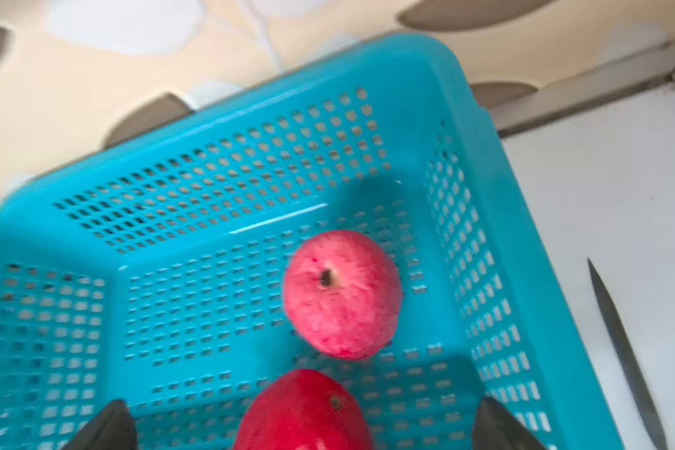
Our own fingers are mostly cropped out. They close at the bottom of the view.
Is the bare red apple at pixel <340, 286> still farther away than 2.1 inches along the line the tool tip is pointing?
Yes
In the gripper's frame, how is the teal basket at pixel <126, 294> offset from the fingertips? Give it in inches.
Left: 6.0 inches, then down: 5.9 inches, then forward: 8.8 inches
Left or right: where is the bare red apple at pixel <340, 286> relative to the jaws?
Right
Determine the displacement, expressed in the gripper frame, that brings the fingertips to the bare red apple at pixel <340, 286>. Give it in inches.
Right: 0.9 inches, then down: 2.0 inches, then forward: 4.4 inches
